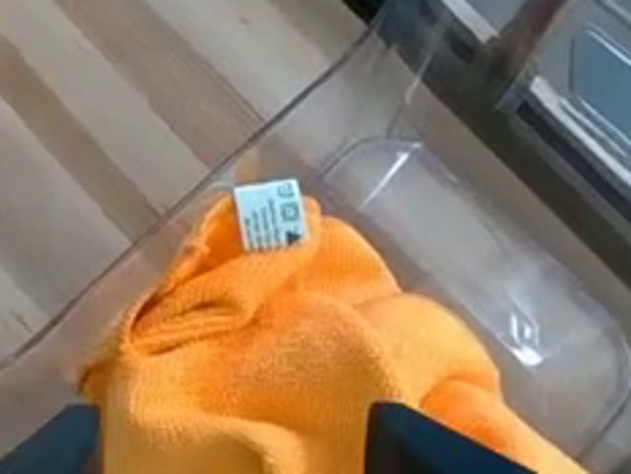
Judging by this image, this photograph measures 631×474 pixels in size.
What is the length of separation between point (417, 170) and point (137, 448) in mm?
180

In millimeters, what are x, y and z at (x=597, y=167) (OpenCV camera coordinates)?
(108, -27, 375)

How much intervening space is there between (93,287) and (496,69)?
184 mm

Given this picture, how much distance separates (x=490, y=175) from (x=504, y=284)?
0.05 m

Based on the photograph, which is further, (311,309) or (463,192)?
(463,192)

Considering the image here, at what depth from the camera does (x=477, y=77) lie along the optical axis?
383 millimetres

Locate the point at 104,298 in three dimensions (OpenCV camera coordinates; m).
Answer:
(-0.081, 0.023, 0.329)

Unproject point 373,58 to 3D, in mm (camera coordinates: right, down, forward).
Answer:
(22, -75, 391)

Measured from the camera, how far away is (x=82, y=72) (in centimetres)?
35.9

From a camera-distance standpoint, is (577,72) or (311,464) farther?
(577,72)

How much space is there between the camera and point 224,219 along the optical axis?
27.0cm

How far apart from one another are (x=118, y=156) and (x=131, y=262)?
45 mm

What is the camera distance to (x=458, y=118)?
387 mm

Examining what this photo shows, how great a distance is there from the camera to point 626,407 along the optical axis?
14.21 inches

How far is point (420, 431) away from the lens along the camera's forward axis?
3.86 inches

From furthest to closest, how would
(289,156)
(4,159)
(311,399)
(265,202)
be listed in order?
(289,156)
(4,159)
(265,202)
(311,399)

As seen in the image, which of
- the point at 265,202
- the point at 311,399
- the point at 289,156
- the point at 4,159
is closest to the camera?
the point at 311,399

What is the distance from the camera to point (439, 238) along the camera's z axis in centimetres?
36.8

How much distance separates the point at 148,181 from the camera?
13.73 inches

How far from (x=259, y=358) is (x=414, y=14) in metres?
0.20

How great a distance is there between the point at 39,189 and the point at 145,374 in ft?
0.41

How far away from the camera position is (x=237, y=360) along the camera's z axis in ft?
0.83

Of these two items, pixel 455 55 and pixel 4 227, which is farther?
pixel 455 55
